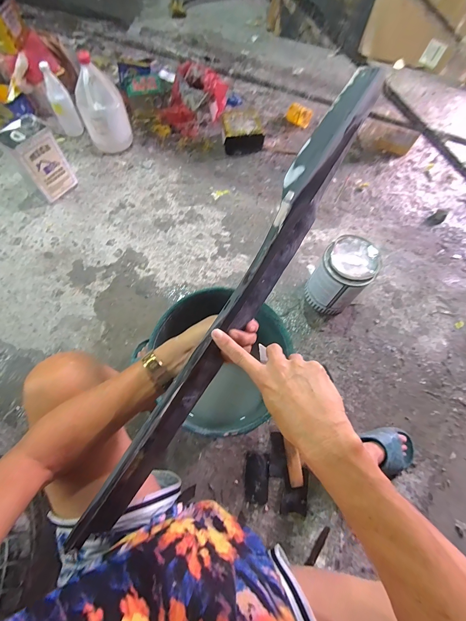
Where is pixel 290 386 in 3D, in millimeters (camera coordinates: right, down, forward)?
(60, 80, 293)

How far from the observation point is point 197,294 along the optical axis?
2.058 ft

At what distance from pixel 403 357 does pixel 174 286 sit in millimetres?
813

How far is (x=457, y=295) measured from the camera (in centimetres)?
103.6

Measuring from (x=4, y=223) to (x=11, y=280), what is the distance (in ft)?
0.856

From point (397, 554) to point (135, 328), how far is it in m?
0.848

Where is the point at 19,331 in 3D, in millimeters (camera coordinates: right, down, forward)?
(-686, 69, 905)

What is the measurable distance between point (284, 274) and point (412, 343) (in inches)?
19.50

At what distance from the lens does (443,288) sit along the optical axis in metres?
1.047

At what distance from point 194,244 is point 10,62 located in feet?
3.298

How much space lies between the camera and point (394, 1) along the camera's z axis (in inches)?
54.88

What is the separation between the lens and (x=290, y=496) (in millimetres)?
760

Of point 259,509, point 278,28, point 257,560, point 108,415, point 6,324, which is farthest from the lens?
point 278,28

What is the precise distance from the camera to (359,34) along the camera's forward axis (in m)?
1.584

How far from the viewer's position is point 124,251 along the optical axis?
1044 mm

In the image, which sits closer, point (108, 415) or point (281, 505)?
point (108, 415)

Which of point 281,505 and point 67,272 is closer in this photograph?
point 281,505

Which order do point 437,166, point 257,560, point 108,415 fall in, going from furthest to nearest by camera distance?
point 437,166 > point 257,560 > point 108,415

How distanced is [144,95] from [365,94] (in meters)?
1.238

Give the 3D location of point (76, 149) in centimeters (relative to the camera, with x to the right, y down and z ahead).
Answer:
(-69.0, -71.3, 124.3)

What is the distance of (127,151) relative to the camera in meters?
1.243

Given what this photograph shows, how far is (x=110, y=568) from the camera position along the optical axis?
11.44 inches

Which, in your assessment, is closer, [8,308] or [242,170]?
[8,308]
